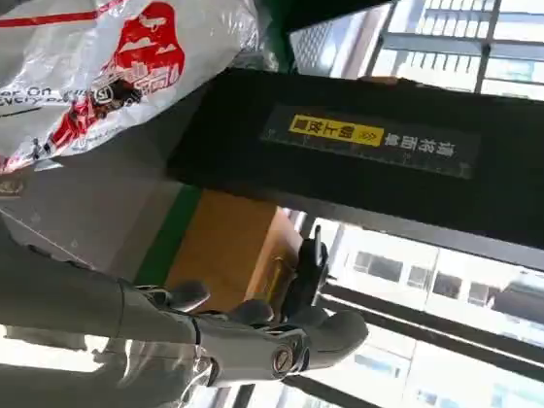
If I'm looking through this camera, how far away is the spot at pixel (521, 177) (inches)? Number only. 14.4
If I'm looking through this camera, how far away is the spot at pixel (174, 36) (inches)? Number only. 12.4
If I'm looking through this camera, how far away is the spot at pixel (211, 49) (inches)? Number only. 14.4
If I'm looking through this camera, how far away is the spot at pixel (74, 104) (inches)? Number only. 9.7
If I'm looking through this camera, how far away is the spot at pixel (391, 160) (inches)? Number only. 16.0
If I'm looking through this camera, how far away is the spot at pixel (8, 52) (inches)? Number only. 7.9
